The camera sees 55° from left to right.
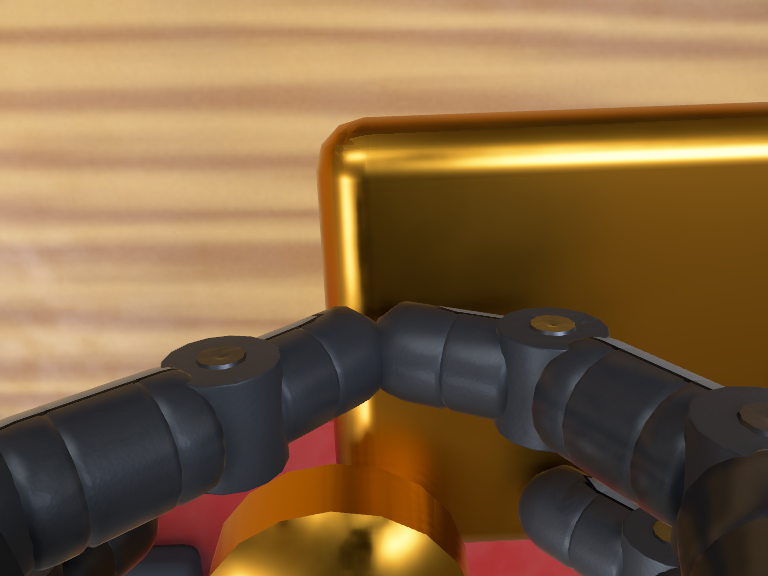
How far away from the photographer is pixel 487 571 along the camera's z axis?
53.4 centimetres

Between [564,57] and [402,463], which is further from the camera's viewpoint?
[564,57]

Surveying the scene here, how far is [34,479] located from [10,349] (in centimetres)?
45.0

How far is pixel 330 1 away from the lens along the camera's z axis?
0.411 meters

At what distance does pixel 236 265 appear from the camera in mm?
462

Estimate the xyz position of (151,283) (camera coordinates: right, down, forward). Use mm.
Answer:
(-147, -3, 465)

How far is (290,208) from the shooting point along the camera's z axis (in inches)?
17.74

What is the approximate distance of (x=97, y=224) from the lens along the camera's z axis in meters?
0.451

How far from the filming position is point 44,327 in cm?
47.3

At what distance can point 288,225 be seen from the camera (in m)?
0.454

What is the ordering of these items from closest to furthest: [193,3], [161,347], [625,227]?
[625,227] < [193,3] < [161,347]

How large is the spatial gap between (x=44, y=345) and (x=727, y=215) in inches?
17.79

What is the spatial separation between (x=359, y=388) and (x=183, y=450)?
0.098ft

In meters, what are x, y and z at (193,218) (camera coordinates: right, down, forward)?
(-0.117, -0.043, 0.451)

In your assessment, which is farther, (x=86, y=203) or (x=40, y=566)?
(x=86, y=203)

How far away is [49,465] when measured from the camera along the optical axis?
7.9 cm

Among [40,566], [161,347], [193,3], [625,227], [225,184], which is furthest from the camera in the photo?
[161,347]

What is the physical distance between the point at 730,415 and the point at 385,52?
0.374 meters

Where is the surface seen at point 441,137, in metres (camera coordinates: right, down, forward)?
(0.009, -0.025, 0.121)

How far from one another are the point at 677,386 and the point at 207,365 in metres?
0.059

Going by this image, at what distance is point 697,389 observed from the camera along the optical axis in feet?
0.283

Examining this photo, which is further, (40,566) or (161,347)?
(161,347)

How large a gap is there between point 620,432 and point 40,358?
1.534 feet
